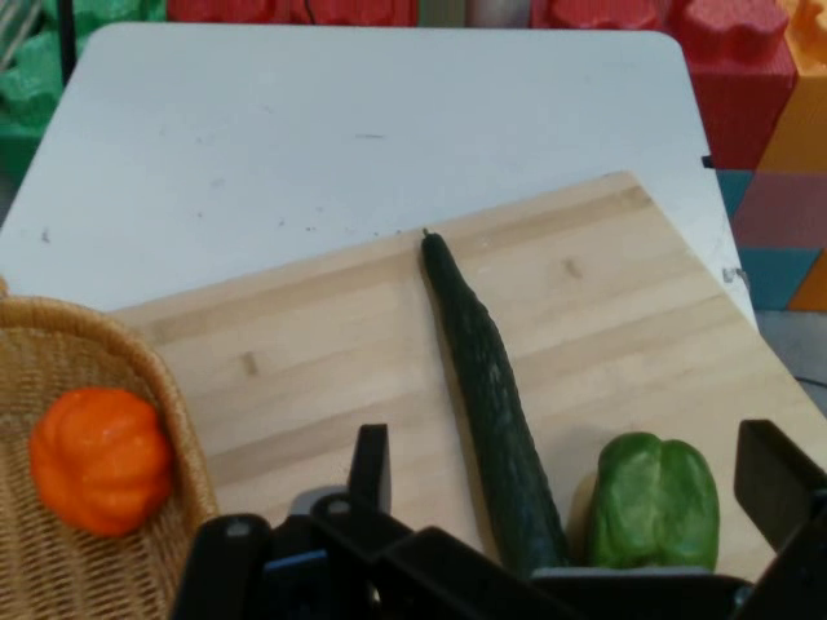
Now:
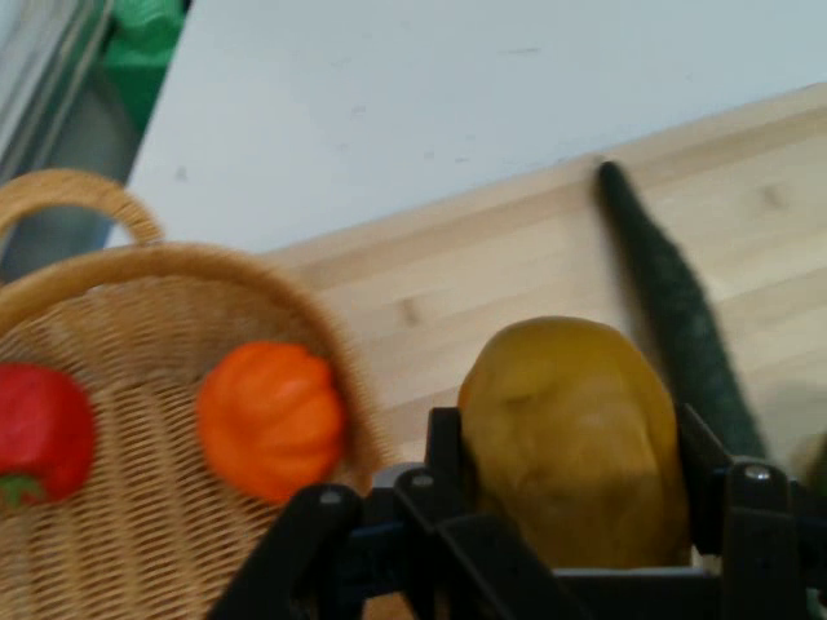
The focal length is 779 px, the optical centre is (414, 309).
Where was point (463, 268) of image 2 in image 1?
[301, 325]
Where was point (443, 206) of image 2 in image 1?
[289, 270]
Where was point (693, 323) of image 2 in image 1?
[489, 372]
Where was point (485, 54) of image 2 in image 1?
[338, 138]
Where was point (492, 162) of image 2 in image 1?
[338, 232]
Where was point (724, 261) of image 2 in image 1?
[526, 321]
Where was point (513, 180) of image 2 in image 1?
[353, 248]
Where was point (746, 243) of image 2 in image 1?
[546, 306]
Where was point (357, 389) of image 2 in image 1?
[178, 429]
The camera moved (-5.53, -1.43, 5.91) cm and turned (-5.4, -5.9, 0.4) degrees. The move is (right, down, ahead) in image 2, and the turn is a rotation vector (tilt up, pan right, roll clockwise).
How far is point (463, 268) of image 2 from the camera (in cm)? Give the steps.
In image 1: (301, 325)
Lens distortion: small
Without the rotation = (301, 325) rotated by (5.4, 5.9, -0.4) degrees = (382, 252)
Shift in x = 382 − 463 = -81 px
Pixels from centre = 382 − 414 = -32 px
Depth = (focal length × move right − pixels from centre × move ahead) ÷ shift = (779 × (-5.53) − (-32) × 5.91) ÷ (-81) = (-4307.87 − (-189.12)) ÷ (-81) = -4118.75 ÷ (-81) = 50.8 cm
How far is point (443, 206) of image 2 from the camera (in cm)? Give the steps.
In image 1: (289, 270)
Lens distortion: small
Without the rotation = (289, 270) rotated by (5.4, 5.9, -0.4) degrees = (369, 197)
Shift in x = 369 − 443 = -74 px
Pixels from centre = 369 − 414 = -45 px
Depth = (focal length × move right − pixels from centre × move ahead) ÷ shift = (779 × (-5.53) − (-45) × 5.91) ÷ (-74) = (-4307.87 − (-265.95)) ÷ (-74) = -4041.92 ÷ (-74) = 54.6 cm
